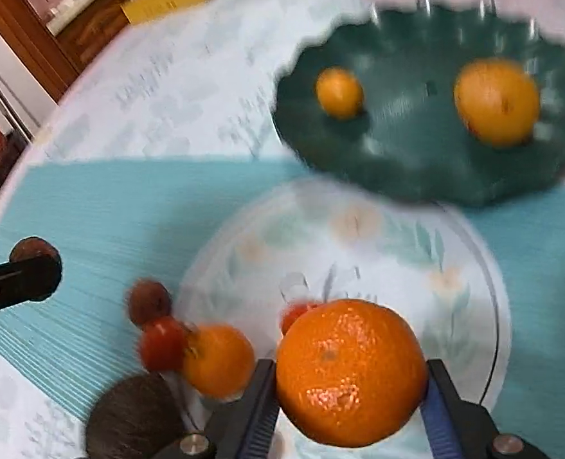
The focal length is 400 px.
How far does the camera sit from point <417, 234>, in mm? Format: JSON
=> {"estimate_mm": 217}
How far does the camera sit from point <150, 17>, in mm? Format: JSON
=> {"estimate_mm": 603}
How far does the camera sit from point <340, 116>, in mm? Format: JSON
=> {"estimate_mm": 275}
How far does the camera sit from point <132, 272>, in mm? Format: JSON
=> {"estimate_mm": 285}
